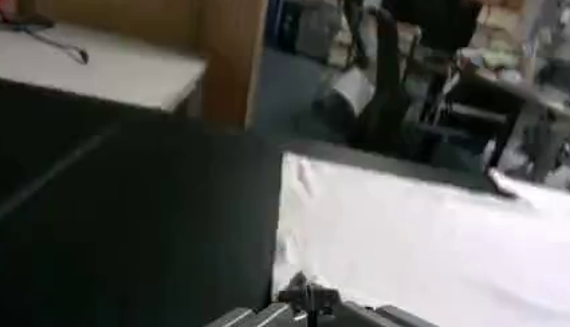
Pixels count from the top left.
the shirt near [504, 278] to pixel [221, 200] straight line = 32.0 centimeters
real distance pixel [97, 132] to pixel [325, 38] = 568.1 centimeters
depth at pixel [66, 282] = 34.9 centimeters
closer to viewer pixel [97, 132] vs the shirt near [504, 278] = The shirt near [504, 278]
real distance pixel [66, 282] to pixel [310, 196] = 30.1 centimeters
